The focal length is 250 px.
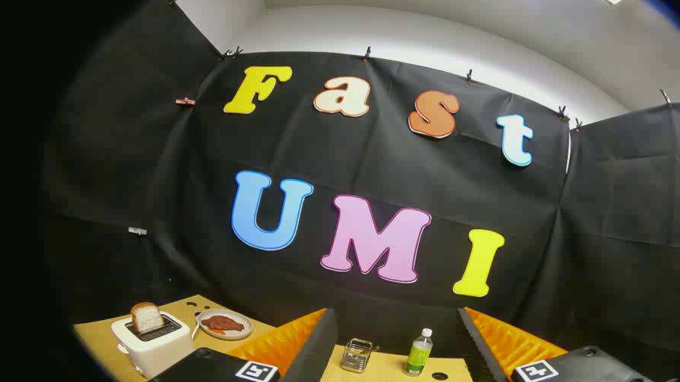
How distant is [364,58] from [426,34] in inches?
18.17

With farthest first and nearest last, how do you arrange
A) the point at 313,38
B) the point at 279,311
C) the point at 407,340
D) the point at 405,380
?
the point at 313,38 > the point at 279,311 > the point at 407,340 > the point at 405,380

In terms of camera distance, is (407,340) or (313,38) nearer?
(407,340)

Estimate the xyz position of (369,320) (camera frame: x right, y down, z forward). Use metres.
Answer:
(0.083, 0.551, 0.807)

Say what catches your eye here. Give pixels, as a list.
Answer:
- bread slice (147,316)

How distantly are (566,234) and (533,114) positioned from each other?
2.146ft

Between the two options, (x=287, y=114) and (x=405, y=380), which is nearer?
(x=405, y=380)

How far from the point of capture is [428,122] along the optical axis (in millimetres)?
887

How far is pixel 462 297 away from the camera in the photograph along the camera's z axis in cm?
76.9

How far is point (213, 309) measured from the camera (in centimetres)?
76.9

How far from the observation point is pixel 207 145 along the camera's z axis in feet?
3.325

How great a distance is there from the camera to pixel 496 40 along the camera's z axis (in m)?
0.992

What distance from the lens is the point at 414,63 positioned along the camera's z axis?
3.299ft

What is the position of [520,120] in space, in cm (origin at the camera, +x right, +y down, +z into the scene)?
(75.8, -38.5, 83.9)

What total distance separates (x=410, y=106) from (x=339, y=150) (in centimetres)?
34.3

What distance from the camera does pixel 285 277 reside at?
0.878 m

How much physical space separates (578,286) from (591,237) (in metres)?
0.234

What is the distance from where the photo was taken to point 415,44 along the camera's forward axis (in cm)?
103.4
